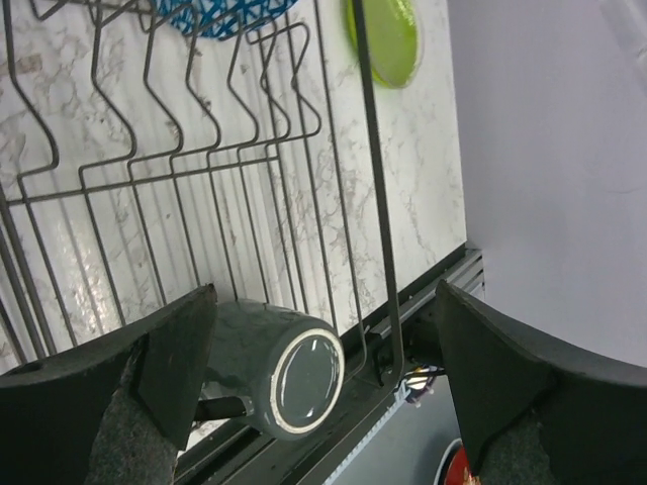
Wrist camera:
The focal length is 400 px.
Operator: Side offset from my fingertips to the dish rack located at (158, 179), in inches?
Robot: 5.0 inches to the left
Operator: I need to center on the blue patterned bowl located at (183, 19). Shift left or right?
Robot: left
Operator: Camera-to-dish rack located at (158, 179) range, in inches?
Robot: 11.6 inches
